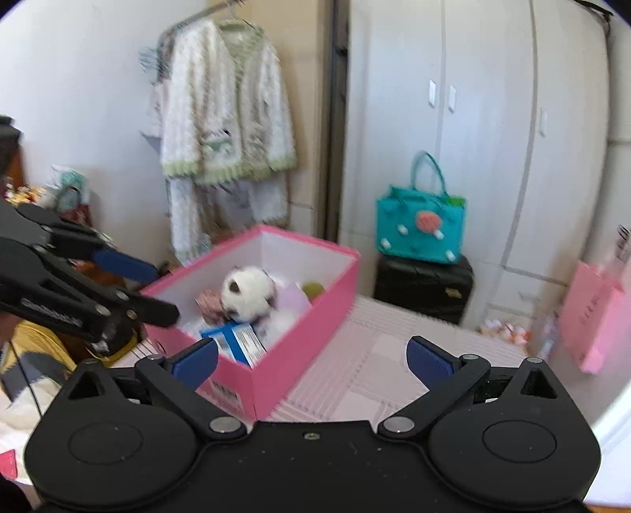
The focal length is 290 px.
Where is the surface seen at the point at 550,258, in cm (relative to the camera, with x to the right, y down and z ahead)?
(94.8, -6.7, 88.1)

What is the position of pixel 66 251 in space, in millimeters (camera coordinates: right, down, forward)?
(-180, -17, 161)

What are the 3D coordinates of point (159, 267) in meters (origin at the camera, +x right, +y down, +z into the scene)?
(-0.898, -0.044, 1.585)

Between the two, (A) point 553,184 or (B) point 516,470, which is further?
(A) point 553,184

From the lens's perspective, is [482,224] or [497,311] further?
[497,311]

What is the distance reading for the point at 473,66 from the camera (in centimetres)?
71.0

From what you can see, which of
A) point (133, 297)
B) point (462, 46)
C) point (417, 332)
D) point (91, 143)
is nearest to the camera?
point (133, 297)

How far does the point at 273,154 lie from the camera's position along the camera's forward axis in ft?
3.70

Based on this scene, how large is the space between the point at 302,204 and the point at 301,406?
1.14 meters

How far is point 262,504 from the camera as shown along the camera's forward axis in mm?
37

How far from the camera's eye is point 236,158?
0.99 metres

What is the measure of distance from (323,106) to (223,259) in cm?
99.4

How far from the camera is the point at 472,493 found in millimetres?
33

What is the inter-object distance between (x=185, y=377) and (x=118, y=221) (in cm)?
154.7

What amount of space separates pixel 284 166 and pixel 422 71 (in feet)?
2.19

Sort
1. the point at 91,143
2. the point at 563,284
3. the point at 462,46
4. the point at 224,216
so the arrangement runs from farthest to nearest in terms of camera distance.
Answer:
the point at 224,216 → the point at 91,143 → the point at 563,284 → the point at 462,46

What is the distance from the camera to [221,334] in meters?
0.41

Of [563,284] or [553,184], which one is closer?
[553,184]

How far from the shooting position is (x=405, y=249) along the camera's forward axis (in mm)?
965

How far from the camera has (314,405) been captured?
0.35 meters

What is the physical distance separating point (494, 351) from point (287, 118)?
43.09 inches

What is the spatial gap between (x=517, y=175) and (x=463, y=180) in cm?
21.4

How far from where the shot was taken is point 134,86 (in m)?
1.04
